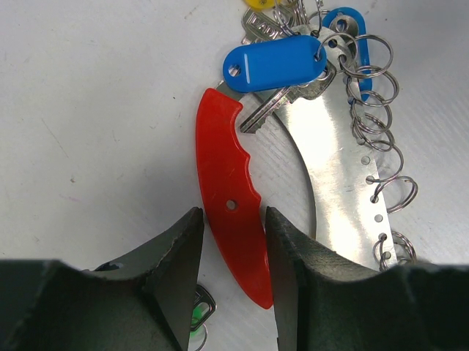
Along the gripper's pointing direction, how far is the fingertip plane from the blue key seen at (283,62)? Reply in plain English.
Answer:
Around 4.7 centimetres to go.
Is the closest approach of the TCP's axis to the blue key seen at (283,62) within 3.8 centimetres? Return a boolean.
Answer:
False
